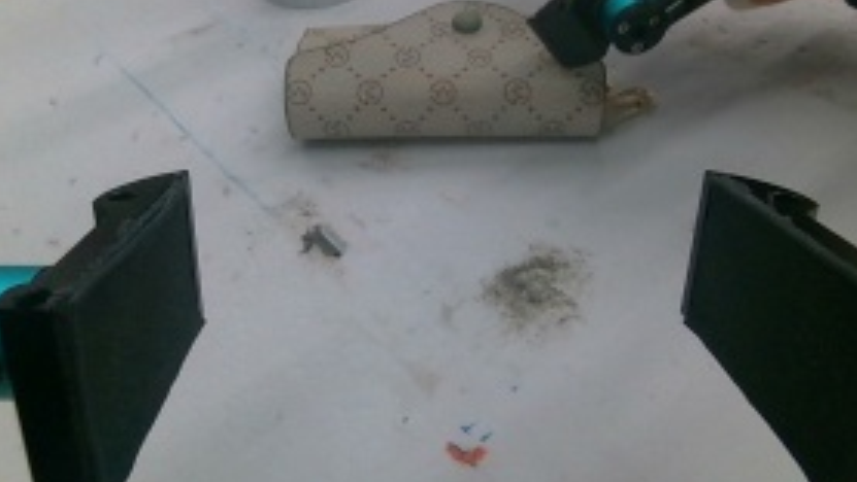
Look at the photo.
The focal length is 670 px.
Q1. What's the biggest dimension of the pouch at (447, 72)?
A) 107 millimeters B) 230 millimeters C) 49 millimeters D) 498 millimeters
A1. A

